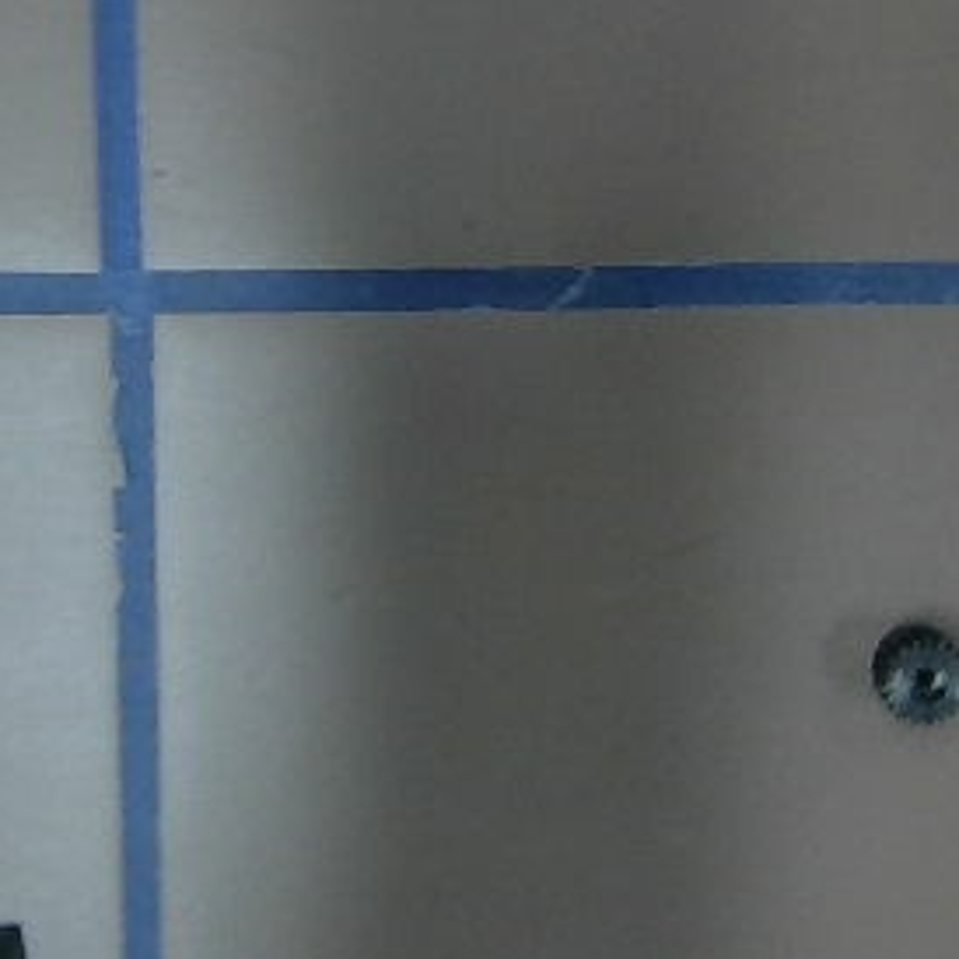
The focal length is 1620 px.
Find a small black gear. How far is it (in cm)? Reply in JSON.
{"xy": [925, 677], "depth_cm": 38.5}
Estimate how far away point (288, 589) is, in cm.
39.0
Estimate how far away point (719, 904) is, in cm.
40.1
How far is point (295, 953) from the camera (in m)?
0.41
